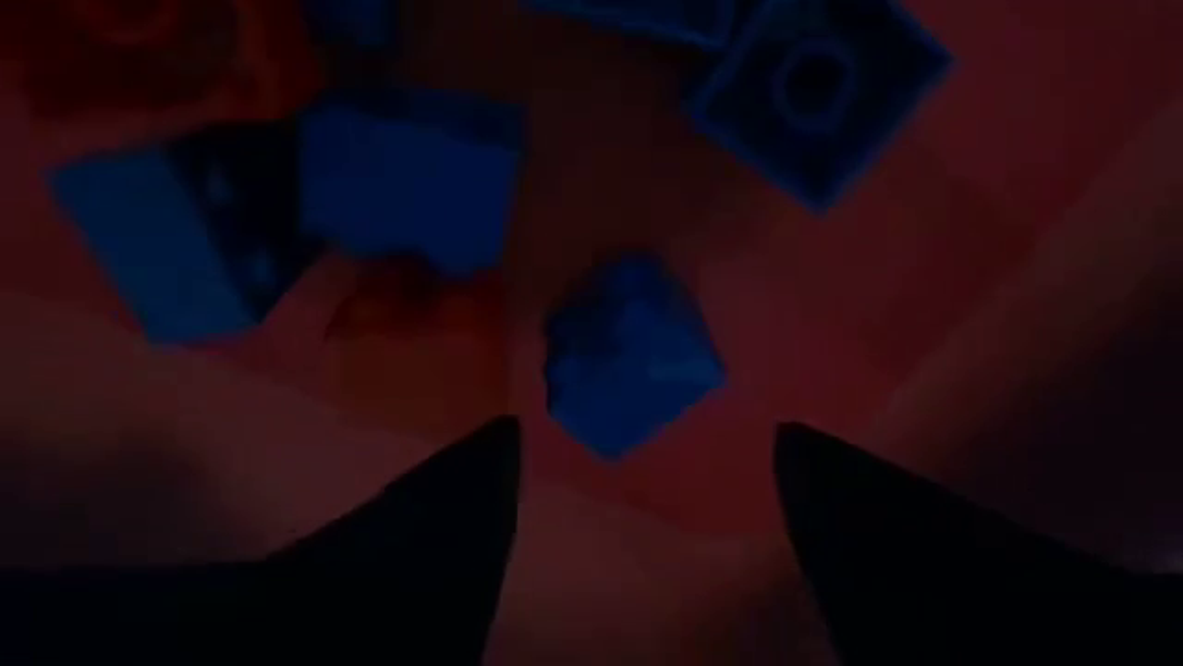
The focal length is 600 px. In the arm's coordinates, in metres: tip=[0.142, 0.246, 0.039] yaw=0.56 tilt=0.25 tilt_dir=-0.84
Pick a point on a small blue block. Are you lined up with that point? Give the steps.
Small blue block: pixel (413, 154)
Where the gripper would land: (648, 398)
Error right in the picture ≈ -0.038 m
Error up in the picture ≈ 0.049 m
Picture right, in the arm's axes = (cos(yaw), sin(yaw)) = (cos(0.56), sin(0.56)) = (0.847, 0.531)
Picture up, in the arm's axes = (-sin(yaw), cos(yaw)) = (-0.531, 0.847)
Move = error right × picture right + error up × picture up = -0.038 × (0.847, 0.531) + 0.049 × (-0.531, 0.847) = (-0.058, 0.021) m
Target = tip + move = (0.142, 0.246) + (-0.058, 0.021) = (0.084, 0.267) m
Distance to move = √((-0.058)² + 0.021²) = 0.062 m
Lined up (within 0.02 m)? 0.062 ≥ 0.02, so no
